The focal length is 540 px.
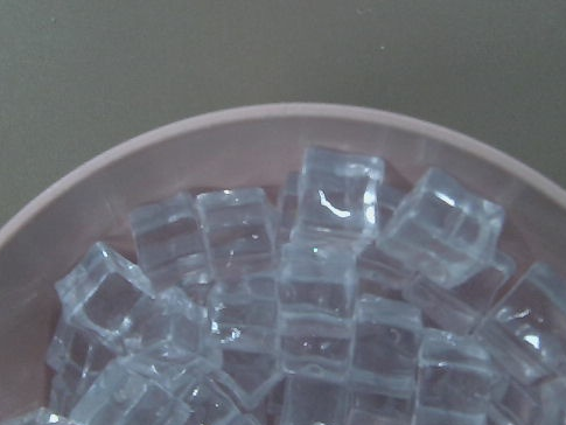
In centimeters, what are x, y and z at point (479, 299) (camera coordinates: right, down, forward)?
(5.7, 2.5, 16.0)

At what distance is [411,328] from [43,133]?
0.593ft

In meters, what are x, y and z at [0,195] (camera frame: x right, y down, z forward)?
(-0.126, -0.008, 0.241)

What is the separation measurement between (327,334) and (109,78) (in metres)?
0.155

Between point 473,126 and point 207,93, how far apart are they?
0.115m

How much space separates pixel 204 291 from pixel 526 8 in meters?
0.183

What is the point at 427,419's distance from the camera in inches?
6.48

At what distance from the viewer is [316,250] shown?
16.5cm

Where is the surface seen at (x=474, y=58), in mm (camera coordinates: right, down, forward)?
(82, -66, 231)

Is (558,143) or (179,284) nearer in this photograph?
(179,284)

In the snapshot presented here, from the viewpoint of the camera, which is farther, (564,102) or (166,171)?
(564,102)

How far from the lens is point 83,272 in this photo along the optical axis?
0.160 meters

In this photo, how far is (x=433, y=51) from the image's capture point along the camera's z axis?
0.766 ft

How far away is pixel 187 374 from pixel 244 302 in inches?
1.08

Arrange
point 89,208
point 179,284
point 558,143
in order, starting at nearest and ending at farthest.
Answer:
point 89,208, point 179,284, point 558,143

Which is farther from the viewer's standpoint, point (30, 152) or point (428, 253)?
point (30, 152)

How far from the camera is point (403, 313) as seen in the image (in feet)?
0.551

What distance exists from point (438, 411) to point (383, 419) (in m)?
0.017

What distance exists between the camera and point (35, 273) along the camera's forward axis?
0.150 metres

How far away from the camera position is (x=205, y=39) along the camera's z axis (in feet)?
0.799

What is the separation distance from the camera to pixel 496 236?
15.1 cm

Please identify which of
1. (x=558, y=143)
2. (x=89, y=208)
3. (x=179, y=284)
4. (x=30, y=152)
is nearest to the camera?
(x=89, y=208)

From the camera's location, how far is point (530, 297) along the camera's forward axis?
15.4cm
